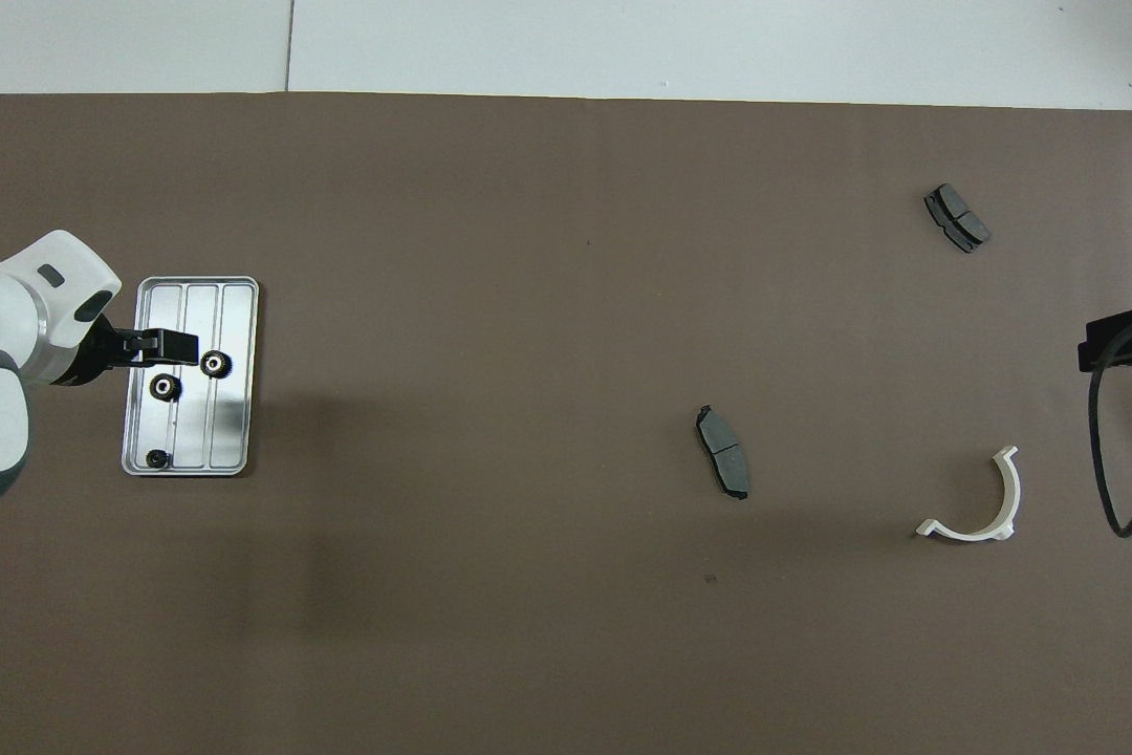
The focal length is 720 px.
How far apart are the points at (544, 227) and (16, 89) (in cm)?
71.7
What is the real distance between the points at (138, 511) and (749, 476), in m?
0.726
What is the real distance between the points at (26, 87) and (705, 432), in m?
0.984
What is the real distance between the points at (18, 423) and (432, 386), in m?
0.435
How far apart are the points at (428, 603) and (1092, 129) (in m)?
1.028
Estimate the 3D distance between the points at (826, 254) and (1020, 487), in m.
0.359
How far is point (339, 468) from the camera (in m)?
0.860
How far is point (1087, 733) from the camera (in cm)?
82.6
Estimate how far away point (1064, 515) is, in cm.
85.7
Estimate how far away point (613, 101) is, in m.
0.931
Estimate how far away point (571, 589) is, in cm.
85.0
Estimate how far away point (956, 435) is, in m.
0.880
